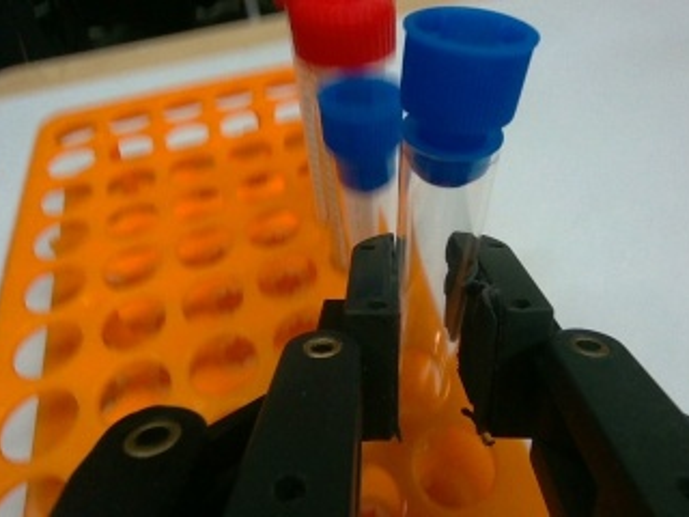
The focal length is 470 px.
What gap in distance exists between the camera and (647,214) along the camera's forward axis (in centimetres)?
21.1

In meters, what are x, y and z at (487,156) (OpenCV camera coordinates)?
(0.020, -0.014, 0.064)

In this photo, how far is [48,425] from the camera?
0.399 feet

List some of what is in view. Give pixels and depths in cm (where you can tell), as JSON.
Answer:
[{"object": "red-capped tube", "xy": [343, 26], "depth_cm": 8.5}, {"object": "clear blue-capped tube", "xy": [461, 74]}]

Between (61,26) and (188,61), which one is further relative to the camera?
(61,26)

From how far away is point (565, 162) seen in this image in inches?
9.44

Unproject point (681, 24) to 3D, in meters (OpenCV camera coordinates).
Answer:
(0.258, -0.179, 0.335)

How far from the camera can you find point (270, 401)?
0.201 feet

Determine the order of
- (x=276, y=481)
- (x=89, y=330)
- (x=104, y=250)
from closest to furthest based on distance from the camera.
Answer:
(x=276, y=481) < (x=89, y=330) < (x=104, y=250)

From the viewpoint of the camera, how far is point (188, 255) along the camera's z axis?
0.503 ft

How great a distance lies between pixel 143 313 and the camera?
14.1 cm

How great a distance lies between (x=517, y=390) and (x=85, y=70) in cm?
42.7

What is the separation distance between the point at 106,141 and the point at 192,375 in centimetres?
12.4

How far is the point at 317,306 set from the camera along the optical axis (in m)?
0.134

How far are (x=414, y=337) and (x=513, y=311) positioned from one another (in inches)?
0.87

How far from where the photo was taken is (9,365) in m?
0.130

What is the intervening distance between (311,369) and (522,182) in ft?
0.651

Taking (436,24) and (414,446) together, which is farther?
(414,446)
